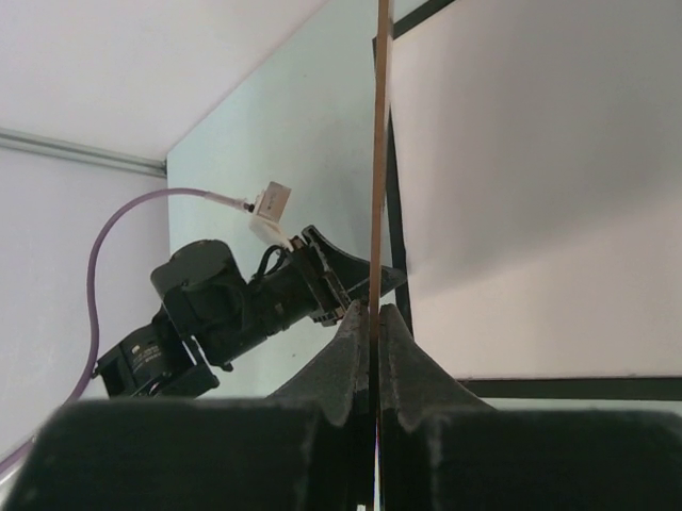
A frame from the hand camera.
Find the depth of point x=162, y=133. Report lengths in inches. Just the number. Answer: 39.1
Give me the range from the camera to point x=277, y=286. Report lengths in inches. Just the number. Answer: 17.4
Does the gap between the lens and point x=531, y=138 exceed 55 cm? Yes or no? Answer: No.
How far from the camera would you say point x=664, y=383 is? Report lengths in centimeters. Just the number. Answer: 32.8
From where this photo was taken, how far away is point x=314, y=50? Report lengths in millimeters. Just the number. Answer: 690
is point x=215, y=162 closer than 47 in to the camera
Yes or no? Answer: Yes.
